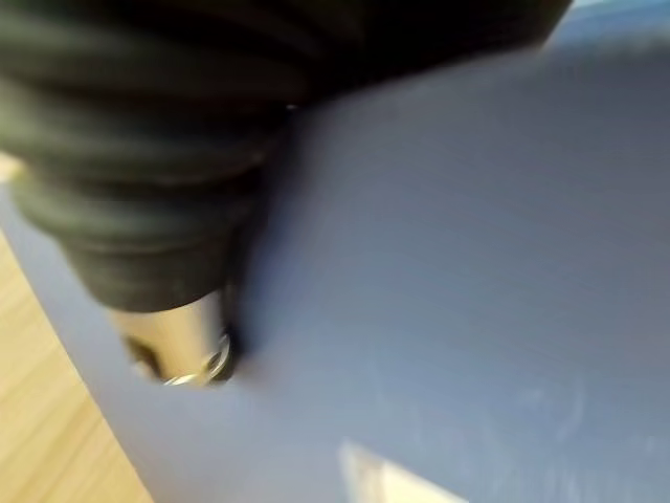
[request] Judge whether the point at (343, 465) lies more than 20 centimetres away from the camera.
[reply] nope
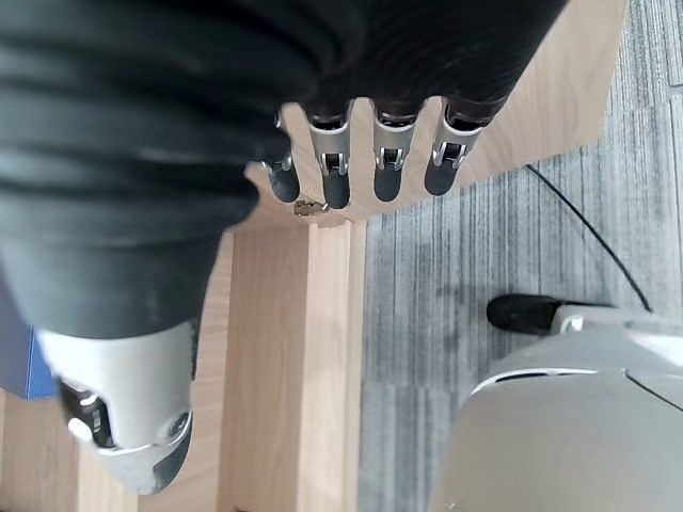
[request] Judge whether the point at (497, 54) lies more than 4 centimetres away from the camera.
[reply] yep
